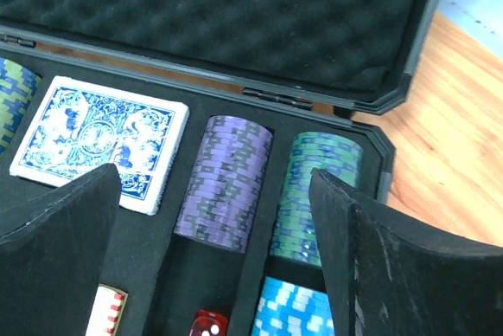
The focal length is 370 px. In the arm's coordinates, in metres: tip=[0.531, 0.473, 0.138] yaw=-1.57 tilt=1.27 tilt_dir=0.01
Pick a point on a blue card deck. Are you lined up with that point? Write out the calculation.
Blue card deck: pixel (100, 125)
Going straight down, the gripper lands at: (220, 198)
Error right in the image ≈ -0.072 m
Error up in the image ≈ 0.046 m
Image right, in the arm's axes = (cos(yaw), sin(yaw)) = (cos(-1.57), sin(-1.57)) = (0.001, -1.000)
Image up, in the arm's axes = (-sin(yaw), cos(yaw)) = (1.000, 0.001)
Move = error right × image right + error up × image up = -0.072 × (0.001, -1.000) + 0.046 × (1.000, 0.001) = (0.046, 0.072) m
New position = tip + move = (0.531, 0.473) + (0.046, 0.072) = (0.577, 0.545) m
Distance to move = √(0.046² + 0.072²) = 0.085 m
Lined up (within 0.02 m)? 0.085 ≥ 0.02, so no
